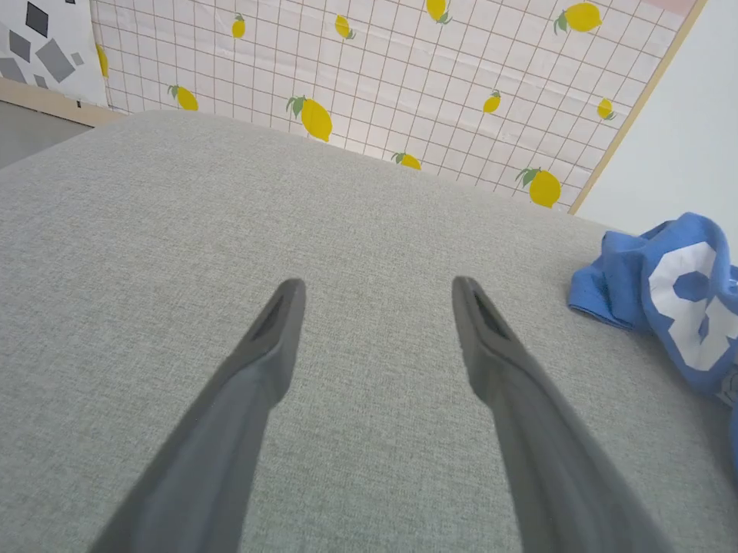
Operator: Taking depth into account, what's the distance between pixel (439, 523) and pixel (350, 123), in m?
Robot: 0.860
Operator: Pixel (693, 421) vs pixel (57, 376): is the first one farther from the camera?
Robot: yes
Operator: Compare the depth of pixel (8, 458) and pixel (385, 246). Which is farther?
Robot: pixel (385, 246)
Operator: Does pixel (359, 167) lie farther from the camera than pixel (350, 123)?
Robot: no
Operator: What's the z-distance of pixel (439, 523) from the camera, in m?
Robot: 0.155
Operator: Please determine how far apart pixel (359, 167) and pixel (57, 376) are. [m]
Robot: 0.302
